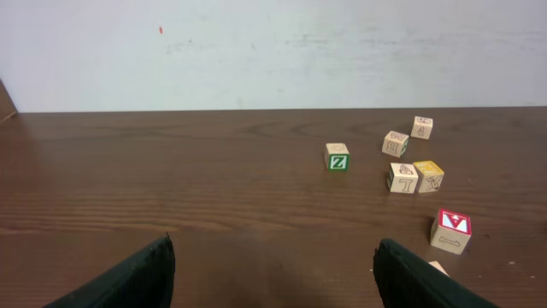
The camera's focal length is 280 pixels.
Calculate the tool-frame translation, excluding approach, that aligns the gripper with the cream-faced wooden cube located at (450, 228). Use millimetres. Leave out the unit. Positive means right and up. (+178, -118)
